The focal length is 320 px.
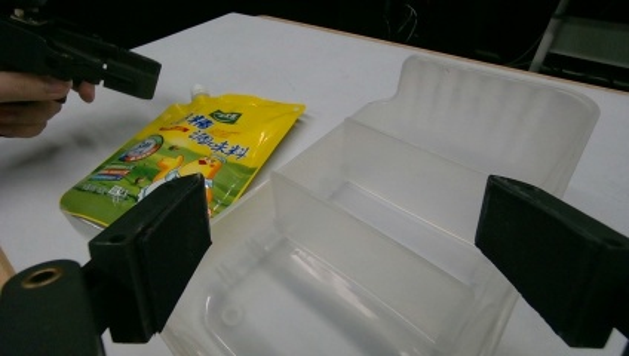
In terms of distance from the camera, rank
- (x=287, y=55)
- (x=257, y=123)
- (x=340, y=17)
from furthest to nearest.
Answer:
(x=340, y=17), (x=287, y=55), (x=257, y=123)

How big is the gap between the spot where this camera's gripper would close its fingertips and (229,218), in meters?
0.099

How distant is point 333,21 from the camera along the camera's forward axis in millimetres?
1471

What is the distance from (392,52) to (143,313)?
0.477 m

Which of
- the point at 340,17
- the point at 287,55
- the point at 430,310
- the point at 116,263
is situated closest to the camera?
the point at 116,263

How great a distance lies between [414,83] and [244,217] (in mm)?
161

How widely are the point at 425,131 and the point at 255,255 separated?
6.49 inches

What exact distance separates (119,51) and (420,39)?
181.4cm

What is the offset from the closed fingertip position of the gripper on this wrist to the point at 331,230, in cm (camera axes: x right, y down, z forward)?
(0.1, 2.4, 7.5)

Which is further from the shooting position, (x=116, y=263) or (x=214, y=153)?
(x=214, y=153)

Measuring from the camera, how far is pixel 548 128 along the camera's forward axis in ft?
0.663

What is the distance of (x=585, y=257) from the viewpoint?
63 millimetres

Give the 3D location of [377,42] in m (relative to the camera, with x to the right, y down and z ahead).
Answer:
(0.099, -0.211, 0.500)

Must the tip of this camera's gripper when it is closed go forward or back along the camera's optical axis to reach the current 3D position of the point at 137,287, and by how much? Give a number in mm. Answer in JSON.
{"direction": "back", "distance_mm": 48}

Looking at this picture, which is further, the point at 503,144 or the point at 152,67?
the point at 152,67

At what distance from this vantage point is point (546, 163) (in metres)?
0.208

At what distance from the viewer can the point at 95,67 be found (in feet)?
0.851

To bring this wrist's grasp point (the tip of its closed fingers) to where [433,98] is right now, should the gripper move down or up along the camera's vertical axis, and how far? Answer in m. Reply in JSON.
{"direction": "up", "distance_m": 0.066}

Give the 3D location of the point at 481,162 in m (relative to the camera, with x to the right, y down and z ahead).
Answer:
(0.128, -0.012, 0.245)

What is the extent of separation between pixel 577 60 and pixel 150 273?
1.965m

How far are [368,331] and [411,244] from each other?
0.069m

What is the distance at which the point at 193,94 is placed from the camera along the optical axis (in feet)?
1.237

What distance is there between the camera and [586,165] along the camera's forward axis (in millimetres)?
270

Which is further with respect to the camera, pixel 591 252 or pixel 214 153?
pixel 214 153

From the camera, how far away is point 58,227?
26.2 centimetres

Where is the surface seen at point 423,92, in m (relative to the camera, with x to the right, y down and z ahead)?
(0.083, -0.065, 0.245)

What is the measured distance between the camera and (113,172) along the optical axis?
277 millimetres
